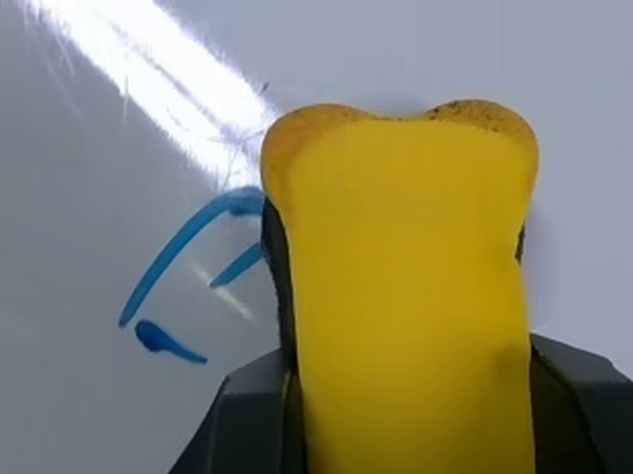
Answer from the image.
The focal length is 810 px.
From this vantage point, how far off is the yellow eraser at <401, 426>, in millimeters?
around 89 mm
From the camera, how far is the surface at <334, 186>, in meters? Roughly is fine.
around 0.10 m
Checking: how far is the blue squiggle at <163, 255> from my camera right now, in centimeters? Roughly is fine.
around 12 cm
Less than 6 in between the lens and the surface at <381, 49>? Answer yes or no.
yes
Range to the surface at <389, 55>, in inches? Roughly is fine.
around 5 in
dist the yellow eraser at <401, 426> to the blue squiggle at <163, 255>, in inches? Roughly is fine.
around 2 in
